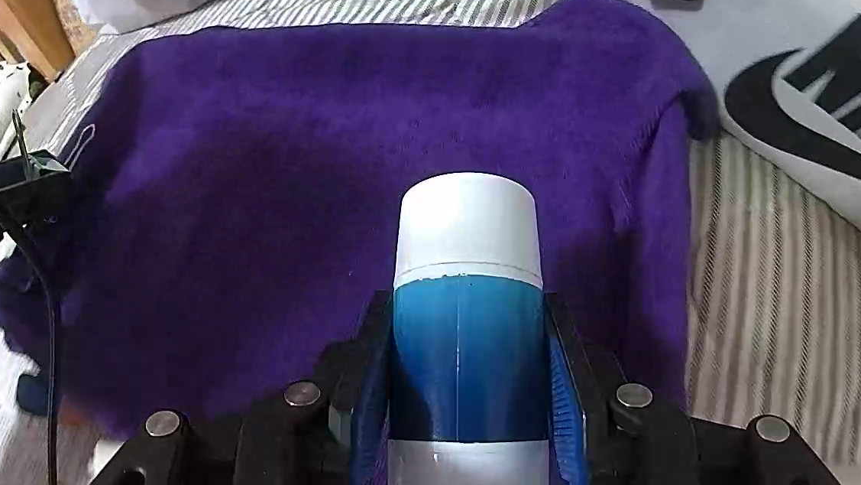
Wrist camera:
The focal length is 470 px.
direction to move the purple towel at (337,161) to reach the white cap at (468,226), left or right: right
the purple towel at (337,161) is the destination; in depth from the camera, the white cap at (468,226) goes farther
